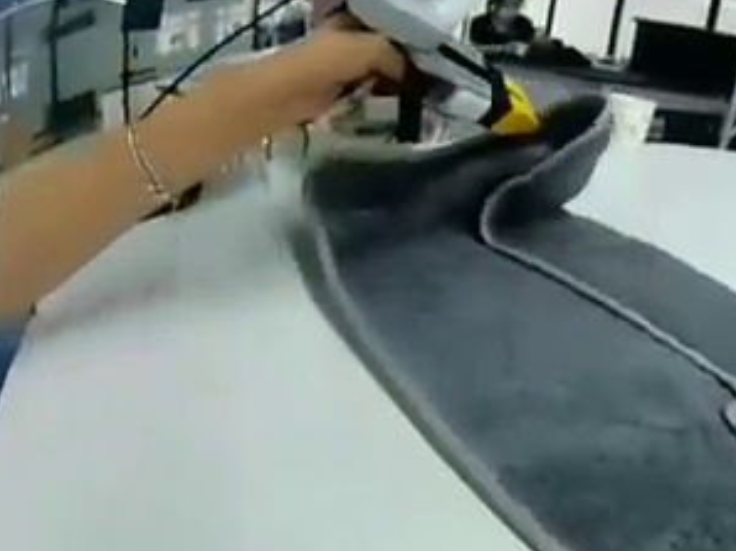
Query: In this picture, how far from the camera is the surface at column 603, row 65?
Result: 265.0 cm.
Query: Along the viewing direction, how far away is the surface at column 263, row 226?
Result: 45.0 cm.
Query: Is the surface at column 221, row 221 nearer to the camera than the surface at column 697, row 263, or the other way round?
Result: The surface at column 697, row 263.
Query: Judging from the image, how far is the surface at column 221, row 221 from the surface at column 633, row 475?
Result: 40.6 cm.
